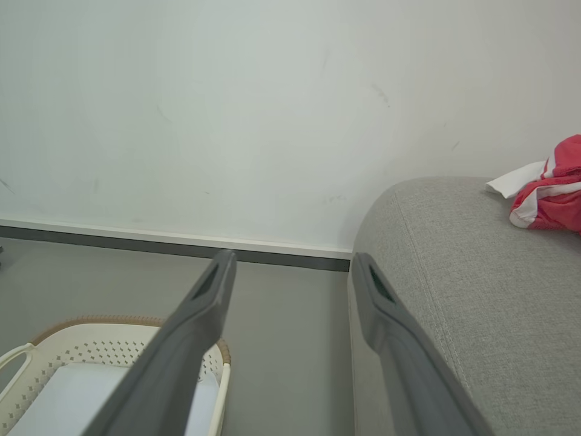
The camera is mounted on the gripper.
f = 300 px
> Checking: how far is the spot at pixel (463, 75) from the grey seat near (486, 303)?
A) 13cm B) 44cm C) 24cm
B) 44cm
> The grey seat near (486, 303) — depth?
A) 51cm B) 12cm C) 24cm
C) 24cm
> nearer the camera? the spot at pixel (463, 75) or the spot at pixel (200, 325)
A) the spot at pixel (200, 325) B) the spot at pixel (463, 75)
A) the spot at pixel (200, 325)
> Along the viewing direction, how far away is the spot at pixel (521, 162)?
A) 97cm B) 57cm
B) 57cm
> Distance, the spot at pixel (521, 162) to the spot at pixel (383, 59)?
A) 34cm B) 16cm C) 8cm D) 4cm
A) 34cm
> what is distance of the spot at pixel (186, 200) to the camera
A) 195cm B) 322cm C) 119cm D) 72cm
D) 72cm
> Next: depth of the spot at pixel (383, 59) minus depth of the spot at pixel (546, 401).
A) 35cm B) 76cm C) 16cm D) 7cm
A) 35cm
